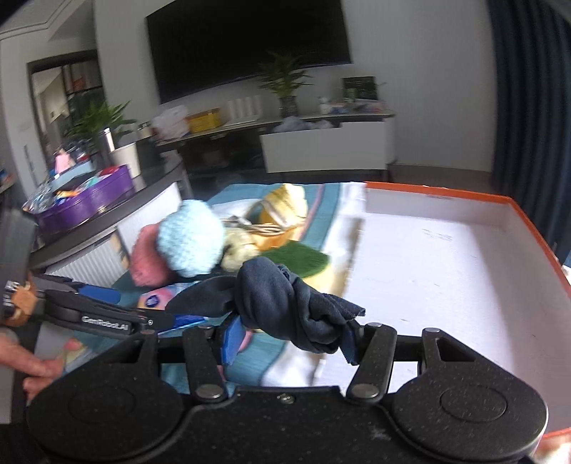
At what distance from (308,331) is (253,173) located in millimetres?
1531

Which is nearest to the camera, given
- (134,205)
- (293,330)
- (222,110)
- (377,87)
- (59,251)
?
(293,330)

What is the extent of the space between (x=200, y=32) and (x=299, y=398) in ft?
6.497

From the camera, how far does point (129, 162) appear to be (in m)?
0.684

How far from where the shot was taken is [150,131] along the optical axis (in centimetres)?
155.4

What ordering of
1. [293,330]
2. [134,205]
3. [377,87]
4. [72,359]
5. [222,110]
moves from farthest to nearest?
[222,110] → [377,87] → [134,205] → [72,359] → [293,330]

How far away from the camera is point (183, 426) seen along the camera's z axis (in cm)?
4.4

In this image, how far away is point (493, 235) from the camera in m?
0.268

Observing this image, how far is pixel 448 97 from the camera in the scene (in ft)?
3.708

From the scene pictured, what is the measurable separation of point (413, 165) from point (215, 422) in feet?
5.697

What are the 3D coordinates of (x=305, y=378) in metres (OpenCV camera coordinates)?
(0.015, 0.094, 0.182)

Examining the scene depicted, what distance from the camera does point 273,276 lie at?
116 millimetres

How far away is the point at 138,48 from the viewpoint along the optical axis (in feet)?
4.775

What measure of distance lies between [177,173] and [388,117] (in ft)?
3.260

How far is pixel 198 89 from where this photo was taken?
1.493 meters

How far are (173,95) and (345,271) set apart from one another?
1.957 metres

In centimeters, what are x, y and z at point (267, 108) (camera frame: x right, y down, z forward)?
(-11.2, -89.0, 148.8)

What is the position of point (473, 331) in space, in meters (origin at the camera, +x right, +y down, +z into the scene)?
(0.157, 0.067, 0.175)

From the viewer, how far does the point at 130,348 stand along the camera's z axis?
0.239ft

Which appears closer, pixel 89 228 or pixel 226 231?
pixel 226 231

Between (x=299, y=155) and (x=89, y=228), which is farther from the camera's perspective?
(x=299, y=155)

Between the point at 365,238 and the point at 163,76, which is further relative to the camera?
the point at 163,76
